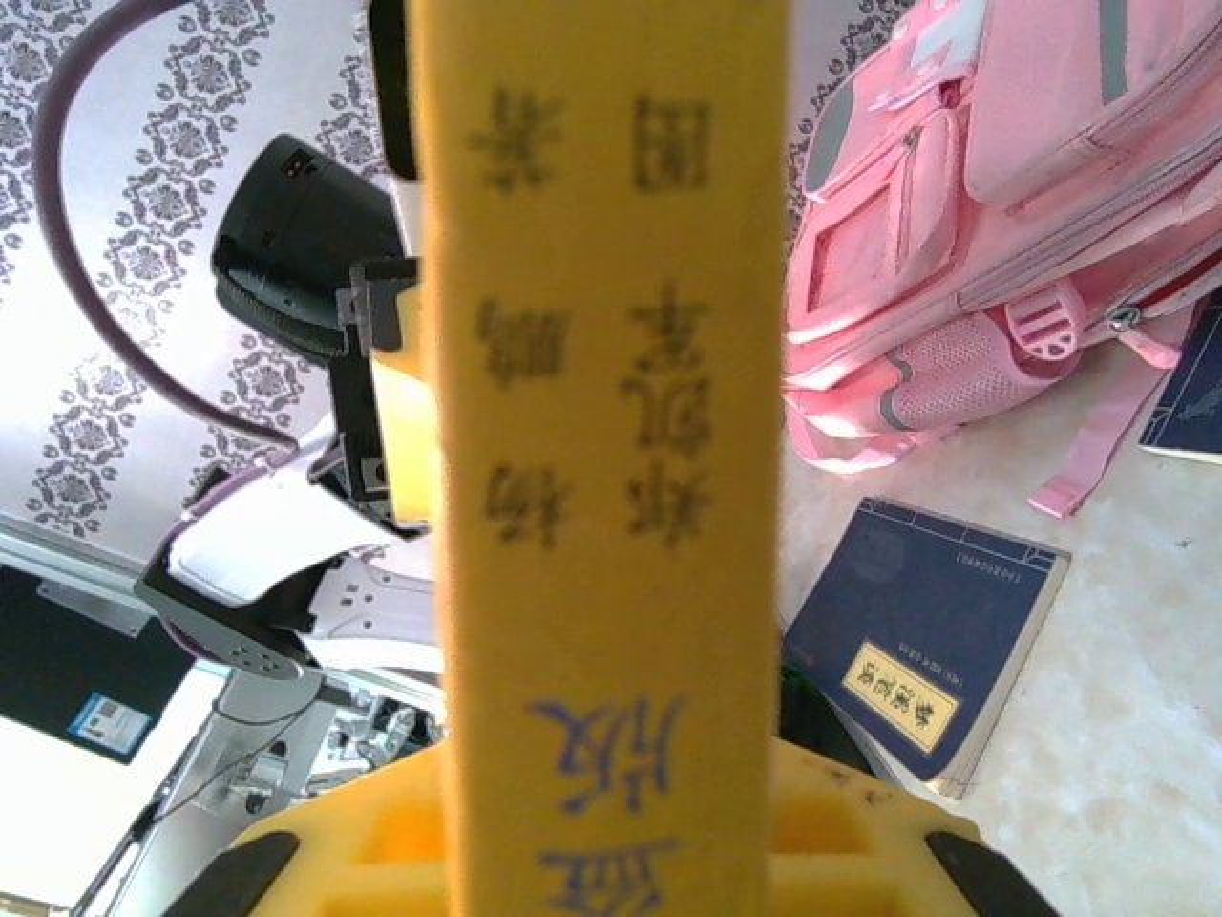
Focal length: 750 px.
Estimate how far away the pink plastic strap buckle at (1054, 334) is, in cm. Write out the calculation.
Real size: about 3.4 cm
Edges: (1035, 293), (1066, 357)
Size in the image = sqrt((1066 - 1035)^2 + (357 - 293)^2) = 71 px
Depth = focal length * real size / size in the image = 750 * 3.4 / 71 = 35.9 cm
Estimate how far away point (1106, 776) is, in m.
0.300
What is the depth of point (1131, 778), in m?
0.292
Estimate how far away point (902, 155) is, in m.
0.453
